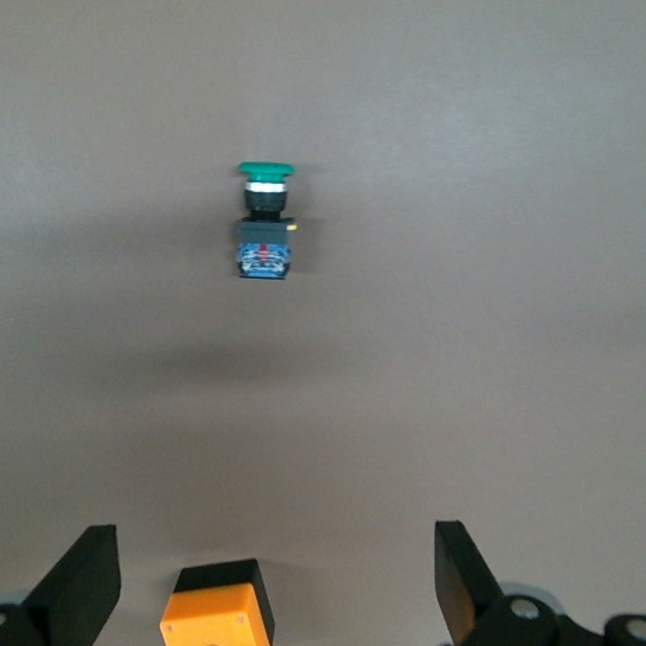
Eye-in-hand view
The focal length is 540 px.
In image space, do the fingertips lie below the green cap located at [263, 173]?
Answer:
Yes
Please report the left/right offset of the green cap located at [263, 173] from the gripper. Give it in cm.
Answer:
1.9 to the left
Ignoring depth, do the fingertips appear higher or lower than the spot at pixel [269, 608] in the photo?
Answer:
Higher
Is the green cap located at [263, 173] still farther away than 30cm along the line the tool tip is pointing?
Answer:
No
